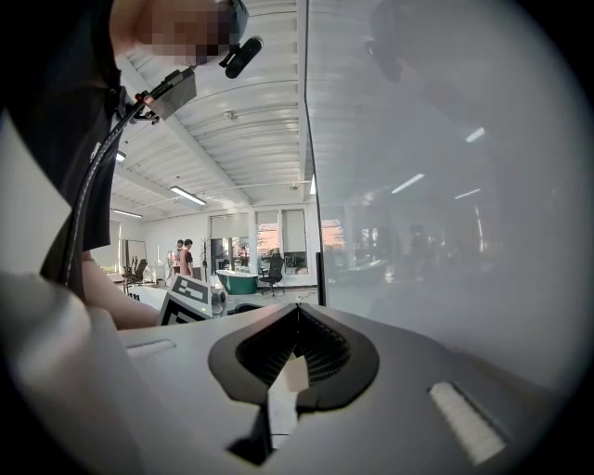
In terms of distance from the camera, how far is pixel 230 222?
3439mm

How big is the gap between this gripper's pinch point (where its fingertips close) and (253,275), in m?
3.594

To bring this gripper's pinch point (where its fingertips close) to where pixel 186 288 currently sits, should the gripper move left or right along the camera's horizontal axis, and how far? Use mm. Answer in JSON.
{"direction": "left", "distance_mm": 150}

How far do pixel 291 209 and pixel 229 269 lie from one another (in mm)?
2249

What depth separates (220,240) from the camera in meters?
3.401

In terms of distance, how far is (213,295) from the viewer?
193 mm

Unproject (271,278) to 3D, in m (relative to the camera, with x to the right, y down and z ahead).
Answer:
(-0.684, 1.136, 3.437)

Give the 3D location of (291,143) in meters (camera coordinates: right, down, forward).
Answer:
(-0.102, -1.396, 1.946)

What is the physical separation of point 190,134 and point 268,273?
323.0cm

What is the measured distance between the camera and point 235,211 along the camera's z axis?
344.1cm

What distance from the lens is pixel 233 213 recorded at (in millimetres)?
3448

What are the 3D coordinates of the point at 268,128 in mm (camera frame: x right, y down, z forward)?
(-405, -1437, 1632)

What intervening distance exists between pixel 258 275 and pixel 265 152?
279.1 centimetres

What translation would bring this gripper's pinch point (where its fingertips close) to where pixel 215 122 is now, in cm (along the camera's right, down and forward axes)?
(-106.9, -150.0, 128.4)

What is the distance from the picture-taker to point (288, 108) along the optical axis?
132.9cm

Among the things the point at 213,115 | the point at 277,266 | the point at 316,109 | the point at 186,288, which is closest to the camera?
the point at 186,288

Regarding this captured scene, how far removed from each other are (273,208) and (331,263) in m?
3.386

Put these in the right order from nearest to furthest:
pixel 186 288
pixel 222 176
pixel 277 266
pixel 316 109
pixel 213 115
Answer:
1. pixel 186 288
2. pixel 316 109
3. pixel 213 115
4. pixel 222 176
5. pixel 277 266

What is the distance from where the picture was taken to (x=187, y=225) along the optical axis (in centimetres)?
332.2

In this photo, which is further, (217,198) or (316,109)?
(217,198)

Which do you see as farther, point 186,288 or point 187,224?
point 187,224

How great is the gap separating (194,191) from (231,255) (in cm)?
186.1

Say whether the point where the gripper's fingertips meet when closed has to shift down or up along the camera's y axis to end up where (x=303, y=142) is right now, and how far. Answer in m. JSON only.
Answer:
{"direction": "up", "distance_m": 1.319}

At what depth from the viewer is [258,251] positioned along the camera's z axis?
3449 mm

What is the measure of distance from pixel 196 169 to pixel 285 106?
201.6 cm

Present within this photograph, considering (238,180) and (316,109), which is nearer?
(316,109)

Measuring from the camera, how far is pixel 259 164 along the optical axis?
96.14 inches
